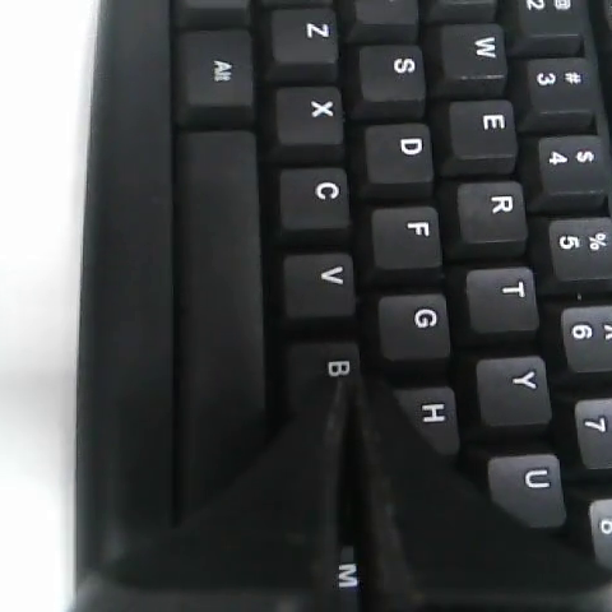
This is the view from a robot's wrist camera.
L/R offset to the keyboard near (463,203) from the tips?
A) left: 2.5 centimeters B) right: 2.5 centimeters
B) right: 2.5 centimeters
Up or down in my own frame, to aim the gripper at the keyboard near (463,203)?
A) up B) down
A) up
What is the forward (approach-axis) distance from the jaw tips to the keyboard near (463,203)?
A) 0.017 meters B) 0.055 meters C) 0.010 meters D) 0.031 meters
D) 0.031 meters
